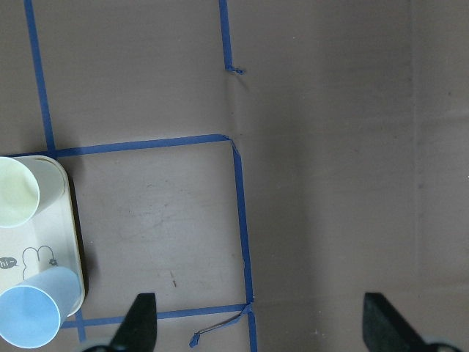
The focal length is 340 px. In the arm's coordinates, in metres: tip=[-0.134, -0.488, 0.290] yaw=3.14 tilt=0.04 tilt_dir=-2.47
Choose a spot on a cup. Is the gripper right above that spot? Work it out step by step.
Cup: pixel (37, 306)
Where the gripper would land: (240, 200)
Error right in the image ≈ -0.269 m
Error up in the image ≈ -0.128 m
Image right, in the arm's axes = (cos(yaw), sin(yaw)) = (cos(3.14), sin(3.14)) = (-1.000, 0.002)
Image up, in the arm's axes = (-sin(yaw), cos(yaw)) = (-0.002, -1.000)
Move = error right * image right + error up * image up = -0.269 * (-1.000, 0.002) + (-0.128) * (-0.002, -1.000) = (0.269, 0.127) m
Goal = tip + move = (-0.134, -0.488) + (0.269, 0.127) = (0.135, -0.361) m
Length of the move = sqrt(0.269^2 + 0.127^2) = 0.297 m
Lined up (within 0.02 m)? 0.297 >= 0.02, so no
